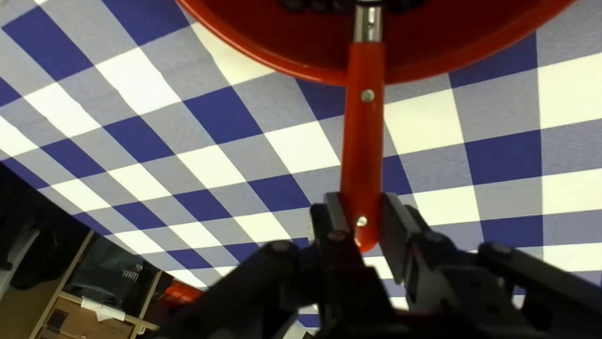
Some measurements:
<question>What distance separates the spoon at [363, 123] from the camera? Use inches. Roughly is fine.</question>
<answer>roughly 6 inches</answer>
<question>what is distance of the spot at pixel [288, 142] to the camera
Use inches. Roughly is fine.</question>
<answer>roughly 11 inches</answer>
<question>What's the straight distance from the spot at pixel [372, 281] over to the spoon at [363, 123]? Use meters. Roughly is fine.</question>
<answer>roughly 0.07 meters</answer>
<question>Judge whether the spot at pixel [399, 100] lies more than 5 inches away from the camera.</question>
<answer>yes</answer>
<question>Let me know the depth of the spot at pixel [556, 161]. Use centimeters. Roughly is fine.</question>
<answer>roughly 25 centimeters</answer>
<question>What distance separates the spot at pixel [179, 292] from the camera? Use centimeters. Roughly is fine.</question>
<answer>roughly 173 centimeters</answer>
